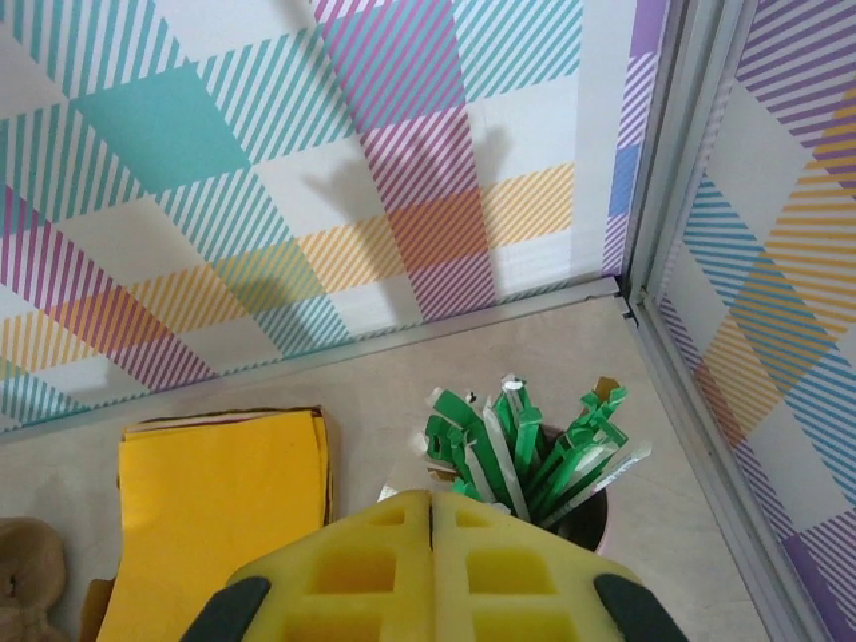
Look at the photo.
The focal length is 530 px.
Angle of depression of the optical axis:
55 degrees
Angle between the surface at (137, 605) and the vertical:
76 degrees
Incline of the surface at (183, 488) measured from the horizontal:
19 degrees
